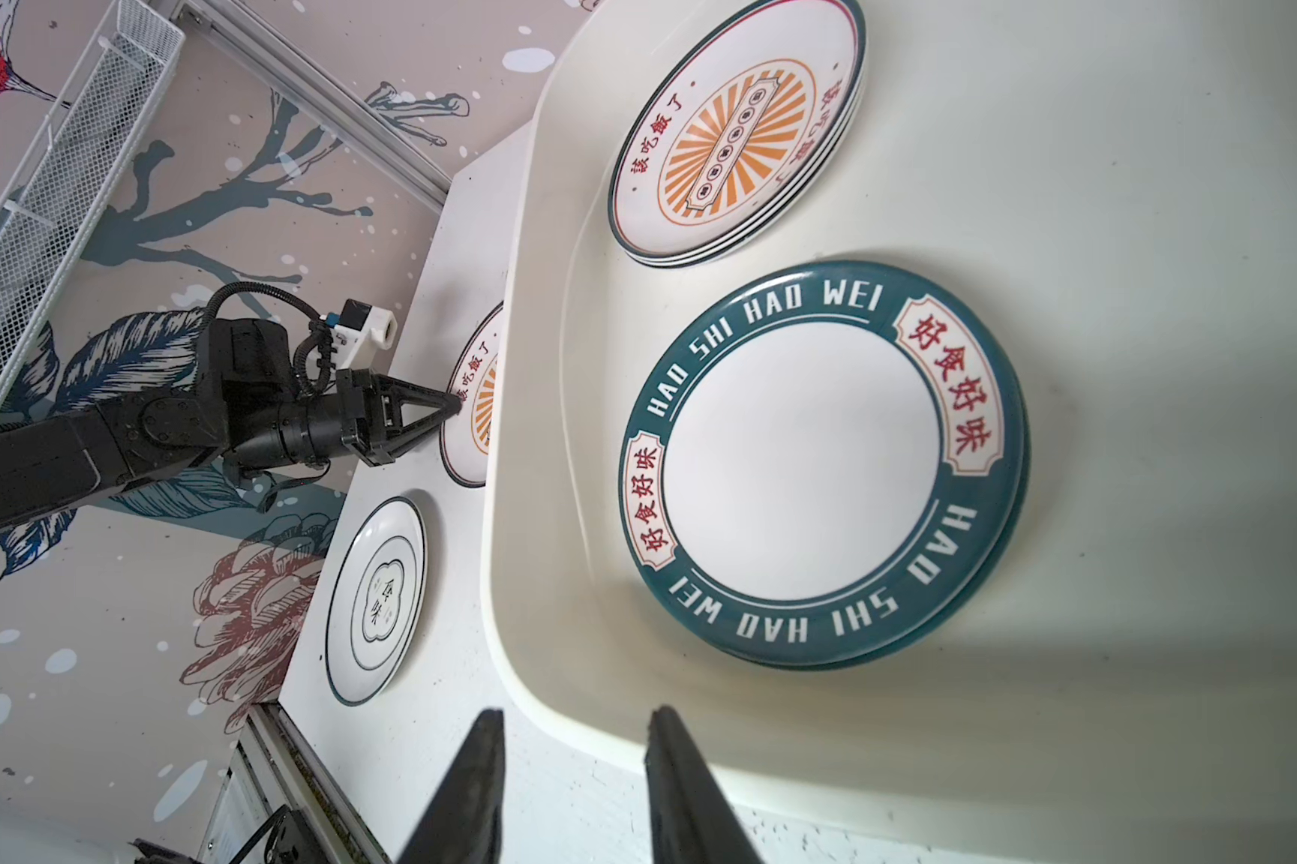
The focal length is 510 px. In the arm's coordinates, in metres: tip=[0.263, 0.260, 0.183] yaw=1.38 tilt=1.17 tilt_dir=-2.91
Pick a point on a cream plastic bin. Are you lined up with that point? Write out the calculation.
Cream plastic bin: pixel (1065, 163)
Where the gripper would land if lowered straight down: (789, 740)
Error right in the image ≈ 0.135 m
Error up in the image ≈ 0.196 m
Image right, in the arm's axes = (cos(yaw), sin(yaw)) = (cos(1.38), sin(1.38)) = (0.190, 0.982)
Image up, in the arm's axes = (-sin(yaw), cos(yaw)) = (-0.982, 0.190)
Move = error right × image right + error up × image up = 0.135 × (0.190, 0.982) + 0.196 × (-0.982, 0.190) = (-0.167, 0.170) m
New position = tip + move = (0.263, 0.260) + (-0.167, 0.170) = (0.096, 0.430) m
Distance to move = √((-0.167)² + 0.170²) = 0.238 m
Lined up (within 0.02 m)? 0.238 ≥ 0.02, so no
